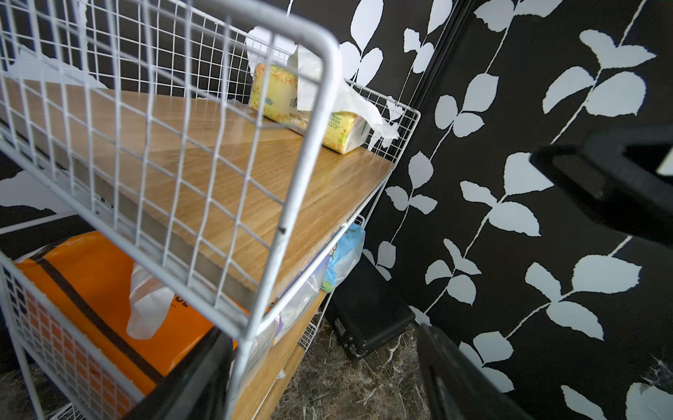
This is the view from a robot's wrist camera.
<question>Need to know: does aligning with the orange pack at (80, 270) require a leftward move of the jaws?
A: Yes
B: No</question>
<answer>A</answer>
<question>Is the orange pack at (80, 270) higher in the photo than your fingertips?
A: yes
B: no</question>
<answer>A</answer>
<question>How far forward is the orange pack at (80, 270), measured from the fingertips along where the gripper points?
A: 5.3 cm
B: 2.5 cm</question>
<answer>A</answer>
